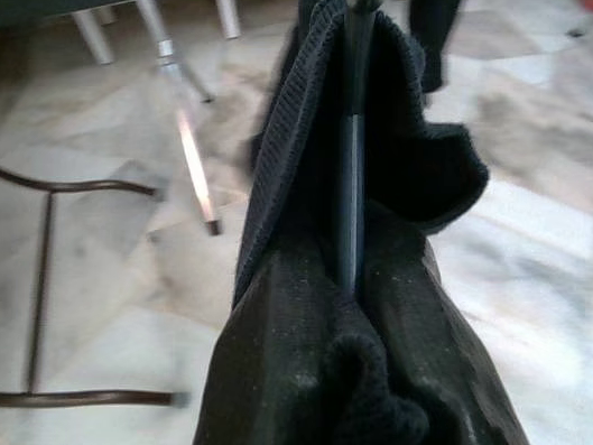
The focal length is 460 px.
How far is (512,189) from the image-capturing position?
94.8 cm

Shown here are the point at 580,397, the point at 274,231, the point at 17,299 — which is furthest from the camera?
the point at 17,299

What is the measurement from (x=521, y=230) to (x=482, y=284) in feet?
0.50

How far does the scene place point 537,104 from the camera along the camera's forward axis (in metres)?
1.09

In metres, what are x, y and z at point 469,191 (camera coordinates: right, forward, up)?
(0.035, 0.091, 0.006)

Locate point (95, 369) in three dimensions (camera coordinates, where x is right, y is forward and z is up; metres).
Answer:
(-0.351, 0.806, -0.257)

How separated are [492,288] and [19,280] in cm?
90.9

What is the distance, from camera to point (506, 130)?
1047mm

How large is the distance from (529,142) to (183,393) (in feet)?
2.94

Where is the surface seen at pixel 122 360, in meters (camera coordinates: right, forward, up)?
(-0.305, 0.811, -0.243)

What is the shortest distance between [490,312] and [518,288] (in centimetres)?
7.5

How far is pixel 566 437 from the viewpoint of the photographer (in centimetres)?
68.9

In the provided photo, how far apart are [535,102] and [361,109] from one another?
3.928 feet

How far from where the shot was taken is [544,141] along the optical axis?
101.7 centimetres

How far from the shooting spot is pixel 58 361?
817 millimetres

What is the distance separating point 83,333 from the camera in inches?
33.11

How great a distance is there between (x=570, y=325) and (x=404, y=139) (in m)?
0.86

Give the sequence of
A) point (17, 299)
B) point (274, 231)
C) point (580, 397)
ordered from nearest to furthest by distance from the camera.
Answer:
point (274, 231) < point (580, 397) < point (17, 299)

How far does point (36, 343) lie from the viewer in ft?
2.66

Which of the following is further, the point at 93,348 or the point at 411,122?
the point at 93,348

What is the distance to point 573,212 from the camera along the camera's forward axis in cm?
90.6

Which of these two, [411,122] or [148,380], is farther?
[148,380]
